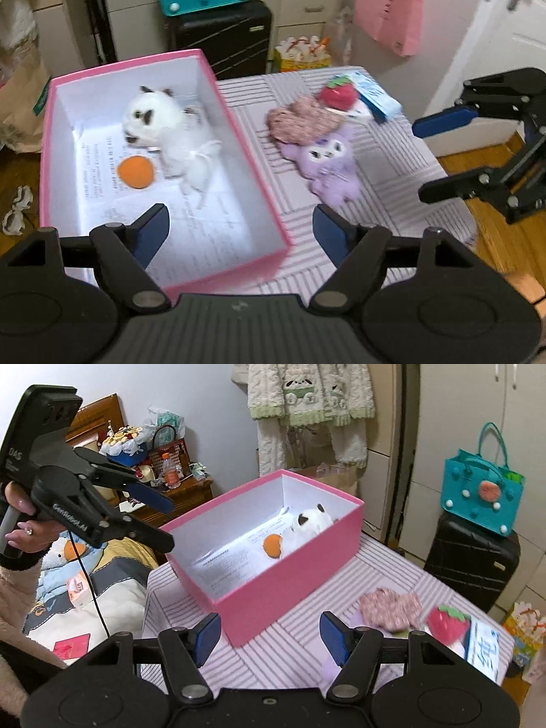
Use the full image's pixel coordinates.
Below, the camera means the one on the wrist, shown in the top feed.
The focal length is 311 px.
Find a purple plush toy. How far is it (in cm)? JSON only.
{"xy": [330, 159], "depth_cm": 37.2}
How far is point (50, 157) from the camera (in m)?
0.281
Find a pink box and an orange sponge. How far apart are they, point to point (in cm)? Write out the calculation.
Pink box: pixel (252, 173), depth: about 28.2 cm
Orange sponge: pixel (137, 172), depth: about 35.3 cm
Offset across the image: about 13.3 cm
Depth offset = 35.3 - 28.2 = 7.1 cm
Straight-line distance = sqrt(offset across the image^2 + depth offset^2) = sqrt(13.3^2 + 7.1^2) = 15.1 cm
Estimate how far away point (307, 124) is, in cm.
39.3
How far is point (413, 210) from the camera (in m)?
0.368
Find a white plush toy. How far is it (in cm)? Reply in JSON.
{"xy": [159, 126], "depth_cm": 37.1}
